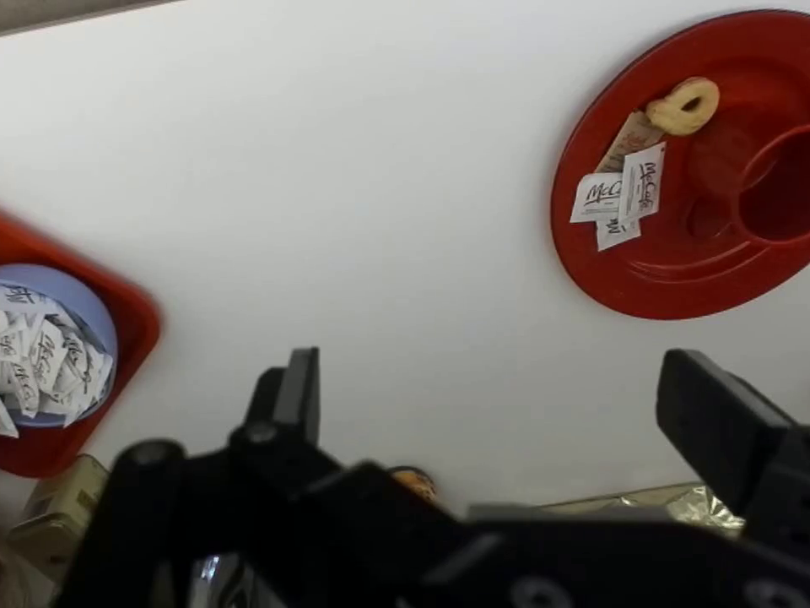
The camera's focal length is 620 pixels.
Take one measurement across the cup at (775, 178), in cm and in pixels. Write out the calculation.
Real size ≈ 9.4 cm
Edges: (766, 245), (785, 117)
Apparent size = √((785 − 766)² + (245 − 117)²) = 129 px
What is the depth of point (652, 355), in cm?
62.7
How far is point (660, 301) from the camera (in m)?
0.581
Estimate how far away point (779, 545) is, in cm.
8.3
